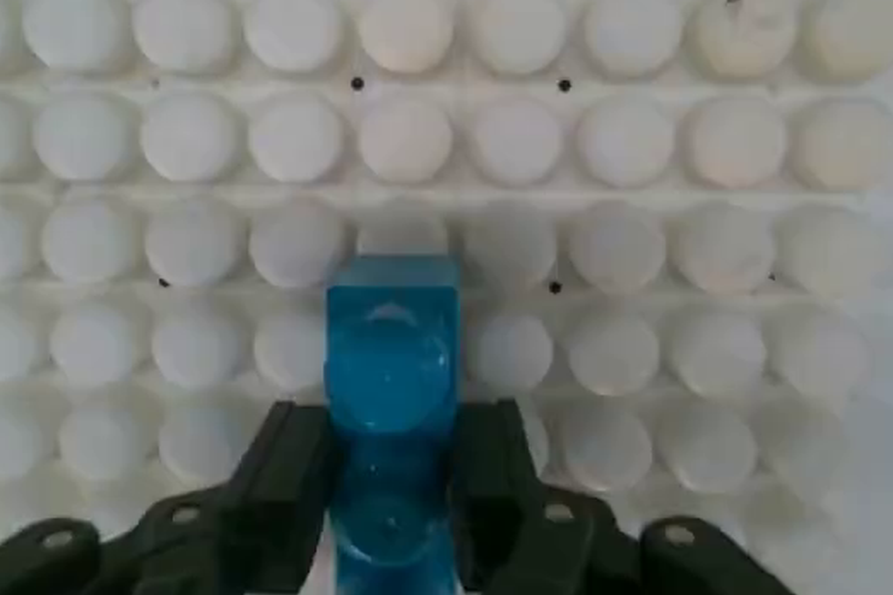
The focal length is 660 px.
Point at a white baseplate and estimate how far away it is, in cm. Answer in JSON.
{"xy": [621, 28], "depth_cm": 18.1}
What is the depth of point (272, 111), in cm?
18.8
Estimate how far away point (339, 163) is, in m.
0.19
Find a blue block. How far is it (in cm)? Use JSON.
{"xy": [390, 370], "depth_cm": 13.0}
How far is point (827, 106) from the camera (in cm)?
18.5
